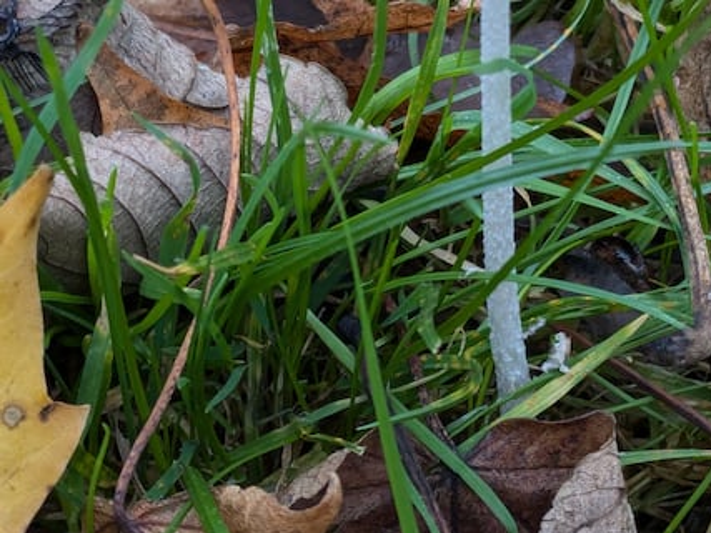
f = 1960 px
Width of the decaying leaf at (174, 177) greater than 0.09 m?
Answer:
no
